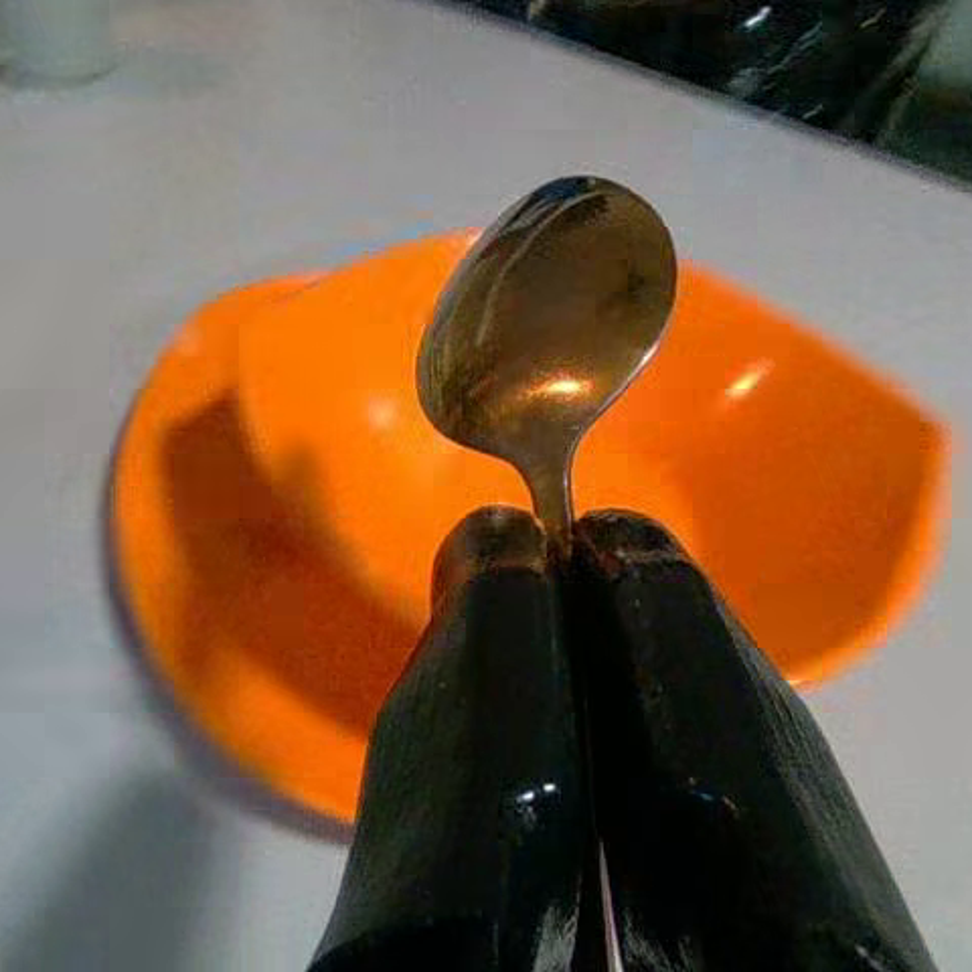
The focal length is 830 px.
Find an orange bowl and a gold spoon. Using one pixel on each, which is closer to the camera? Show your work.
Orange bowl: at (288, 495), depth ≈ 19.0 cm
Gold spoon: at (553, 308), depth ≈ 11.9 cm
Compare the depths: 11.9 < 19.0
Answer: gold spoon
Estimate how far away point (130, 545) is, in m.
0.22
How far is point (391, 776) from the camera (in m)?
0.06
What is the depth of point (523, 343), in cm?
11.8
